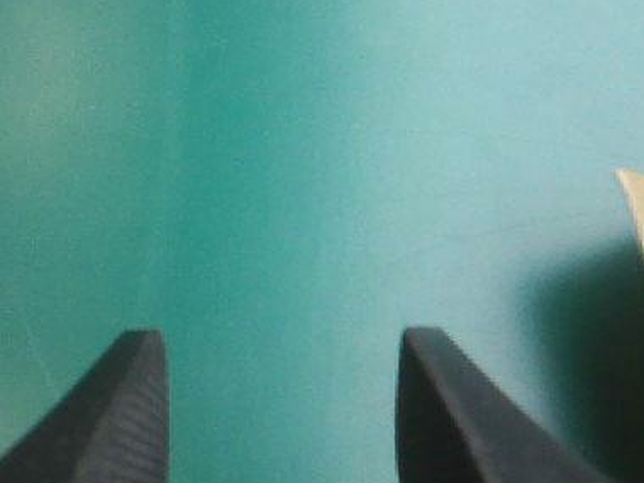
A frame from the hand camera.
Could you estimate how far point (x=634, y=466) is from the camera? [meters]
0.30
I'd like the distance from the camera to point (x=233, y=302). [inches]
13
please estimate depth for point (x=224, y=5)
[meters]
0.36
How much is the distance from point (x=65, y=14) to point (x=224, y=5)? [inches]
3
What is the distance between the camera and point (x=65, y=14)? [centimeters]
36
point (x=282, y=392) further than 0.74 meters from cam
Nope.
